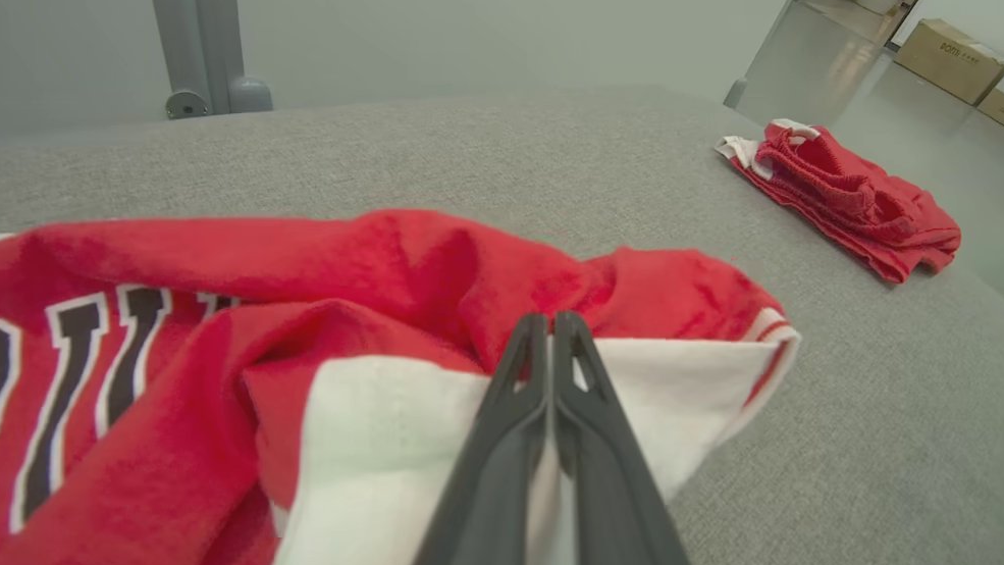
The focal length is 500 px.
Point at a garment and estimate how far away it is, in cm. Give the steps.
Pixel: (863, 206)
Opposite edges: (764, 134), (947, 265)
Size in the image = sqrt((947 - 764)^2 + (265 - 134)^2) = 225 px
Real size ≈ 16.3 cm
Depth = focal length * real size / size in the image = 500 * 16.3 / 225 = 36.2 cm
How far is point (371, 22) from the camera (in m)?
0.518
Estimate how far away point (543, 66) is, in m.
0.700
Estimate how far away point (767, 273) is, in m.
0.295
